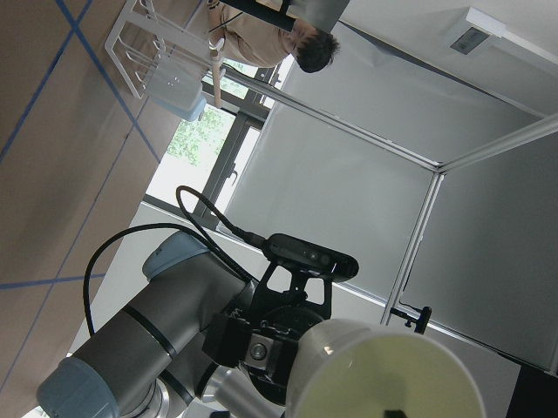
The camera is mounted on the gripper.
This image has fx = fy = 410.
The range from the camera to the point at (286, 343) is 0.265 meters.
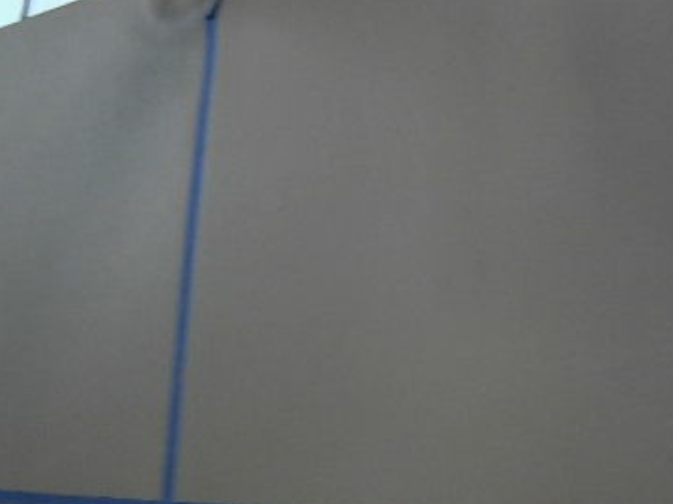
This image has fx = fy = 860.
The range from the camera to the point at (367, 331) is 0.491 meters.
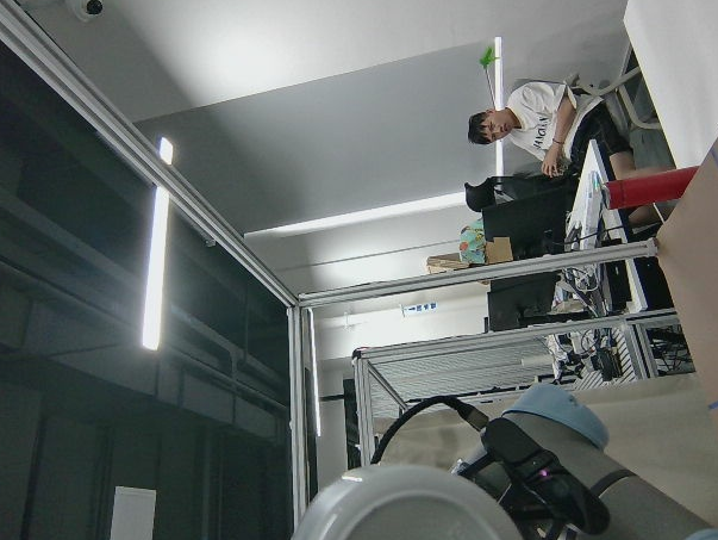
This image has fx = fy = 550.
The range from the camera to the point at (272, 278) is 1.296 meters.
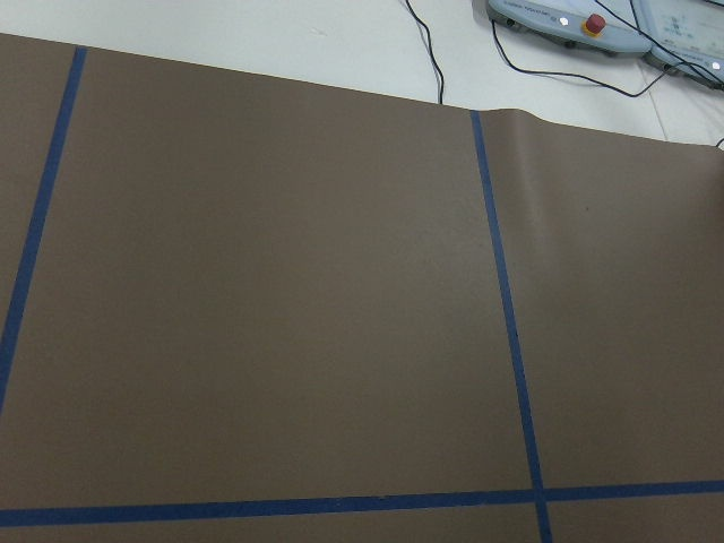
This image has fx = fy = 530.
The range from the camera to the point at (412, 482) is 0.402 meters.
